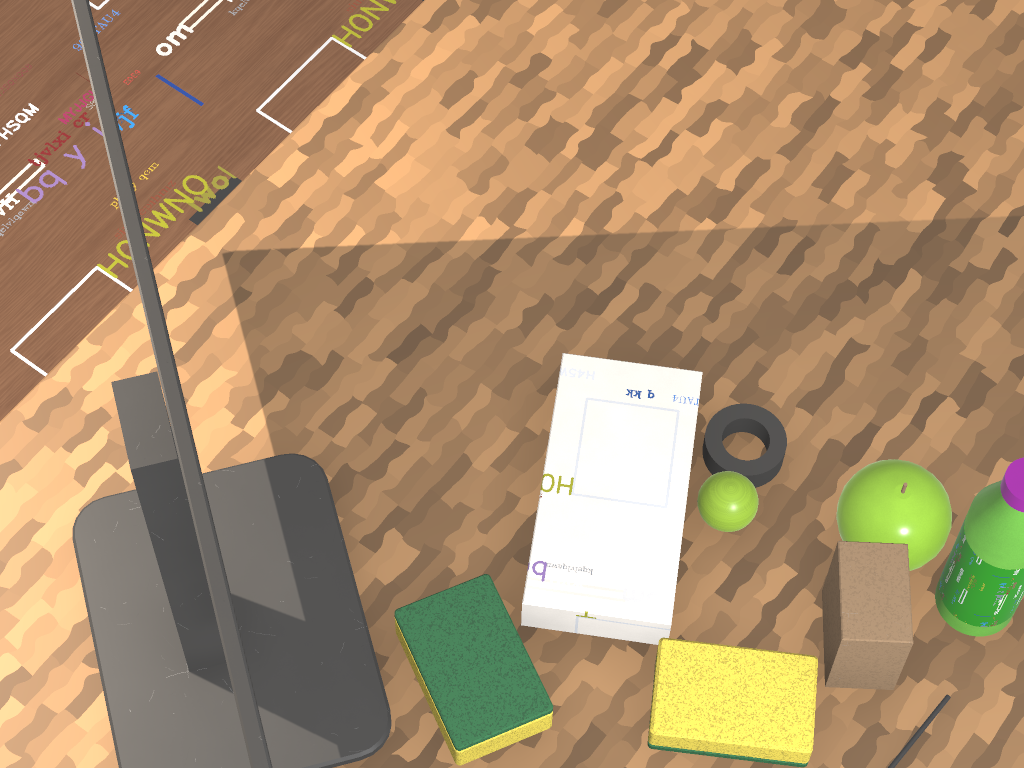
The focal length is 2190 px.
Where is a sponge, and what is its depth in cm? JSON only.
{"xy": [473, 669], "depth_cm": 135.7}
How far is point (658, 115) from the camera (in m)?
1.615
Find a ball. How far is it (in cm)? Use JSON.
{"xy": [727, 501], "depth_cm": 141.2}
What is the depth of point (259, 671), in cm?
137.8
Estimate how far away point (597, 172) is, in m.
1.588
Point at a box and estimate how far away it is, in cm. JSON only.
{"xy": [612, 500], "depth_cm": 141.5}
